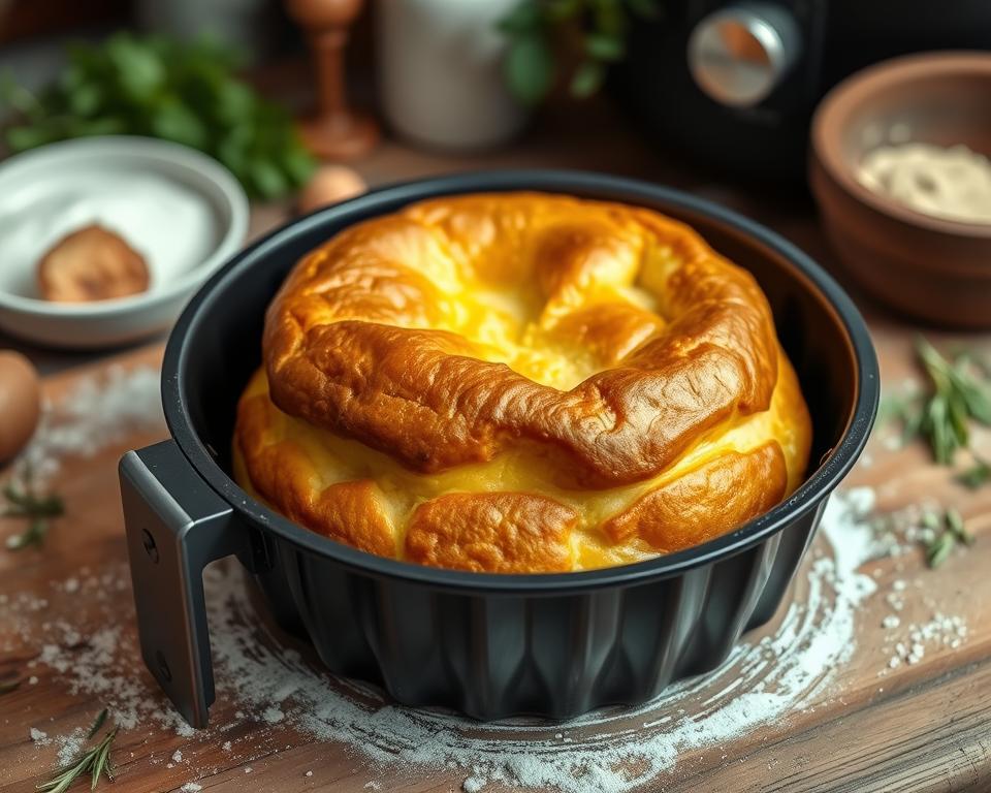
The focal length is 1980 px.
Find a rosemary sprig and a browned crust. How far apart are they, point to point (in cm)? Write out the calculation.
Rosemary sprig: pixel (946, 536), depth: about 69.6 cm
Browned crust: pixel (486, 405), depth: about 59.2 cm
Offset in the image plane: about 16.8 cm
Depth offset = 69.6 - 59.2 = 10.4 cm
Distance = sqrt(offset in the image plane^2 + depth offset^2) = sqrt(16.8^2 + 10.4^2) = 19.8 cm
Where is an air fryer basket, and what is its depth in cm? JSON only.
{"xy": [472, 610], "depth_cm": 58.0}
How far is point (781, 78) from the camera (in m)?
0.82
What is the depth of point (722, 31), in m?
0.80
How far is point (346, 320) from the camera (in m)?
0.63
